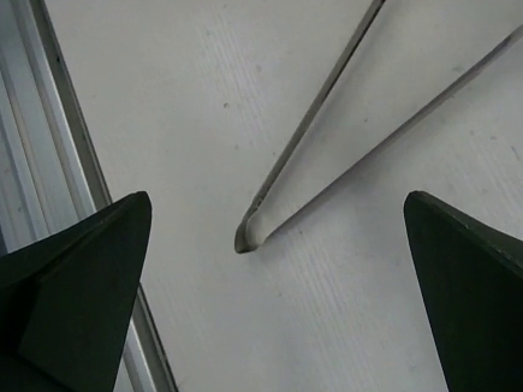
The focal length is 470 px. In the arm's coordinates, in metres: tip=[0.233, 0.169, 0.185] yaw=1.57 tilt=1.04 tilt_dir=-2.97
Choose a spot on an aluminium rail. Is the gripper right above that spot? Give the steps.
Aluminium rail: pixel (19, 71)
Where the gripper would land: (350, 187)
Error right in the picture ~ -0.280 m
Error up in the picture ~ 0.100 m
Picture right, in the arm's axes = (cos(yaw), sin(yaw)) = (cos(1.57), sin(1.57)) = (0.001, 1.000)
Picture up, in the arm's axes = (-sin(yaw), cos(yaw)) = (-1.000, 0.001)
Move = error right * picture right + error up * picture up = -0.280 * (0.001, 1.000) + 0.100 * (-1.000, 0.001) = (-0.100, -0.280) m
Goal = tip + move = (0.233, 0.169) + (-0.100, -0.280) = (0.133, -0.111) m
Length of the move = sqrt((-0.100)**2 + (-0.280)**2) = 0.297 m
Lined up (within 0.02 m)? 0.297 >= 0.02, so no
